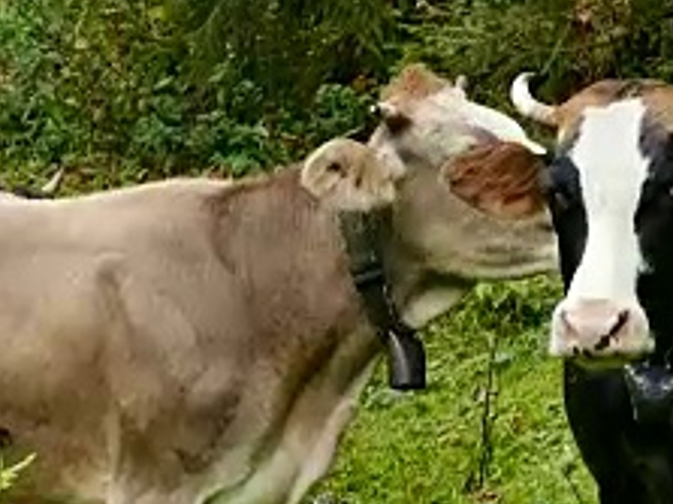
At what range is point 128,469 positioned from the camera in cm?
836

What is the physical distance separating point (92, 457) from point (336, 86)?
358 inches

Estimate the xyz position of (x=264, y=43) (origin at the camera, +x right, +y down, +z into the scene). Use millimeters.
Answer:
(-386, -1111, 17531)

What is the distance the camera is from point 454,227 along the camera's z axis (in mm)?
8517

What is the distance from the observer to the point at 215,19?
17.4 m

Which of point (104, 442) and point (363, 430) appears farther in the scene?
point (363, 430)

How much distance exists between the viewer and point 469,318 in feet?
47.5

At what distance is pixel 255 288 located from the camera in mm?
8495

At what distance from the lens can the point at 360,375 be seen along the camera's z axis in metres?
8.52

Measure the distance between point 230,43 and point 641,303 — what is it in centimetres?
1015

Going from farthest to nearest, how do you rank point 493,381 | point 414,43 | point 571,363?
point 414,43 → point 493,381 → point 571,363

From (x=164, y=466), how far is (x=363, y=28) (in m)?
8.83

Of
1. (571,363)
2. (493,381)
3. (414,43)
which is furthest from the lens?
(414,43)

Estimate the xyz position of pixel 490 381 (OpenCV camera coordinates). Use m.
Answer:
(0.63, 0.53, 13.45)

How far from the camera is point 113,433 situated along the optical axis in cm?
838

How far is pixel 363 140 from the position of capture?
29.7 feet

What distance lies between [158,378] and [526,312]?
6.09m

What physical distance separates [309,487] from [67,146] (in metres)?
10.1

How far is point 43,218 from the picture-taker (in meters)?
8.79

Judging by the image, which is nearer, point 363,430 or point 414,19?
point 363,430

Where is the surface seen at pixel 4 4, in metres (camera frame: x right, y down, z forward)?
(-2.08, -1.55, 20.61)

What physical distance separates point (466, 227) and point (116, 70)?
10.2 metres
